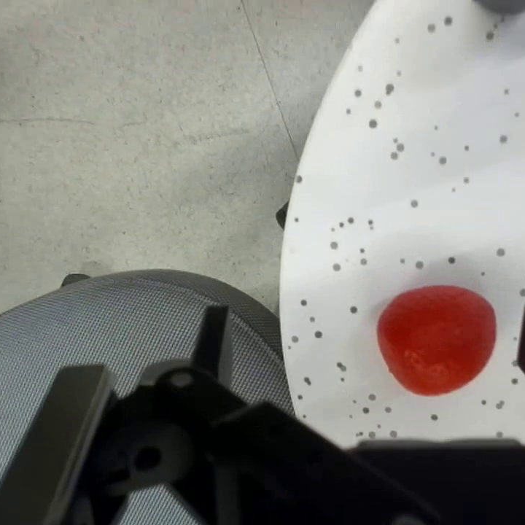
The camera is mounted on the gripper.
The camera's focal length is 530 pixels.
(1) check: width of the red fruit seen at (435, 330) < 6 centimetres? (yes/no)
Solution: Yes
